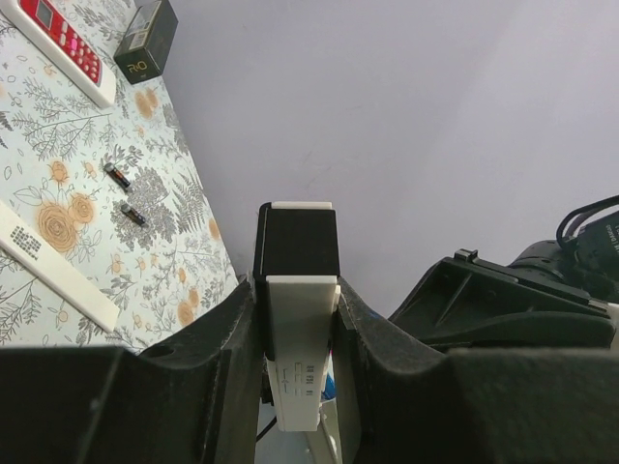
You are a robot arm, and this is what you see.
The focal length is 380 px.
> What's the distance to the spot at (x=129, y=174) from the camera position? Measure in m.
0.459
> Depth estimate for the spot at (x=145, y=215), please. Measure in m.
0.473
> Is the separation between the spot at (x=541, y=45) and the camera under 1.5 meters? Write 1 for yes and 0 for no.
1
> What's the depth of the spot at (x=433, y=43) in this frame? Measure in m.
0.649
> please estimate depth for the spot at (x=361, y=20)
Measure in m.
0.643
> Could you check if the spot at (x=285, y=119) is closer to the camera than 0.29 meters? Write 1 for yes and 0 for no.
0
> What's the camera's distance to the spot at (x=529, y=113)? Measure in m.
0.677
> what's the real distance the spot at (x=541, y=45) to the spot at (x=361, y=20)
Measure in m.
0.310
